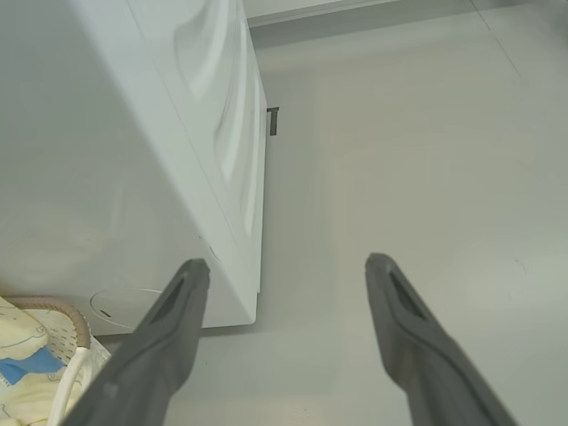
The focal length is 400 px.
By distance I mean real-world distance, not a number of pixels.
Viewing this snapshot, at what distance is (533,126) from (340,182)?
316 mm

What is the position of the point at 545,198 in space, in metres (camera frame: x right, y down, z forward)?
(0.355, -0.020, 0.524)

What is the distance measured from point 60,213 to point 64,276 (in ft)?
0.333

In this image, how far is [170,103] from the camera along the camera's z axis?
0.914 feet

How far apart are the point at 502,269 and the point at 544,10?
635 mm

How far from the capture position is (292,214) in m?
0.581

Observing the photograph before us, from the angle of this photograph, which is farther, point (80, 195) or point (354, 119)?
point (354, 119)

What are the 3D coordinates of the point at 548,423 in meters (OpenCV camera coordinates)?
(0.255, 0.204, 0.367)

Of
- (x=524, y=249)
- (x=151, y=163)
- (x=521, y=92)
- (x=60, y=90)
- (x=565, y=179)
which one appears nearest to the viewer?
(x=60, y=90)

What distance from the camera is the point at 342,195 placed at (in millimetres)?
588

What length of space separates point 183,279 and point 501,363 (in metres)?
0.428

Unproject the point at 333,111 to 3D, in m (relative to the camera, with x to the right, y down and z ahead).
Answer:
(0.091, -0.182, 0.709)

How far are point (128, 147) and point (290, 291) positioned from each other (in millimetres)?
311

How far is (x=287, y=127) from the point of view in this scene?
70.4 cm

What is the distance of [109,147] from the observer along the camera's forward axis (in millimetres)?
247

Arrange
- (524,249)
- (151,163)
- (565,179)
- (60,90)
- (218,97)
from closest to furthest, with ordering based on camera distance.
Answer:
(60,90)
(151,163)
(218,97)
(524,249)
(565,179)

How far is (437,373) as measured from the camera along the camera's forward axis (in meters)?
0.072

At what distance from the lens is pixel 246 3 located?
746 millimetres

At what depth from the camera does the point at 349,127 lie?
675 mm

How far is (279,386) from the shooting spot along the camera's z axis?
1.421 ft

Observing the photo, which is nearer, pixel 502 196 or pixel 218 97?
pixel 218 97

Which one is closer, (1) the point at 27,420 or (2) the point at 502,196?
(1) the point at 27,420
